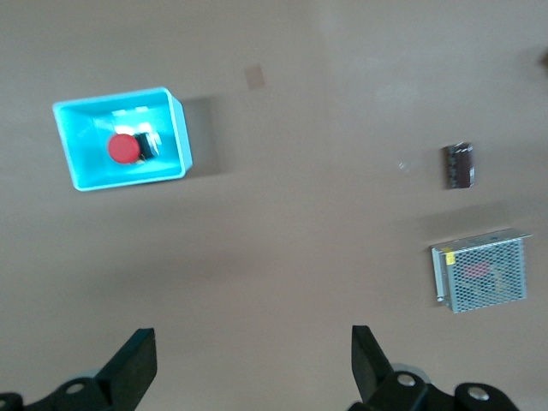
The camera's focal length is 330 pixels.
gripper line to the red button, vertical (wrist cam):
Up by 11.3 cm.
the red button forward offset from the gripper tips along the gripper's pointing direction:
25.1 cm.
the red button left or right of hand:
Left.
